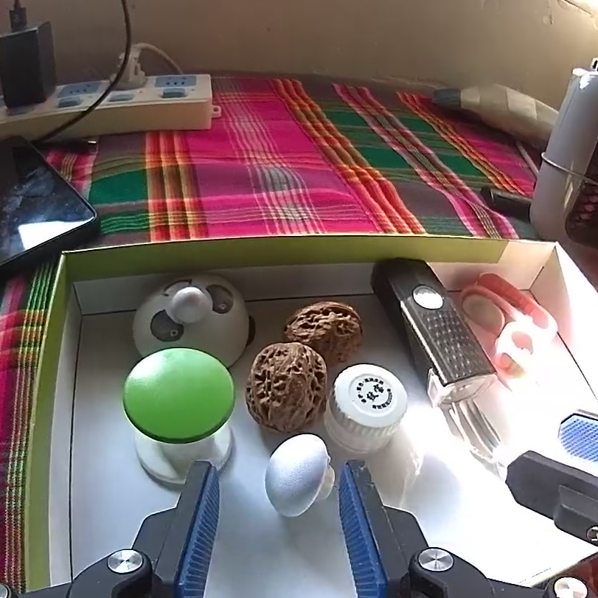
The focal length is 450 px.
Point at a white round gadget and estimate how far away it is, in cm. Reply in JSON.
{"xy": [300, 477], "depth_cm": 12.5}
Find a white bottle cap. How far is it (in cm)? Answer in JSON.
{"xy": [370, 401], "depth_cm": 15.0}
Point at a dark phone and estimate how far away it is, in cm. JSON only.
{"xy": [13, 211], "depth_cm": 21.4}
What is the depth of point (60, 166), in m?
0.267
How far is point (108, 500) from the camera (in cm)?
13.6
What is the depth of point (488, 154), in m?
0.366
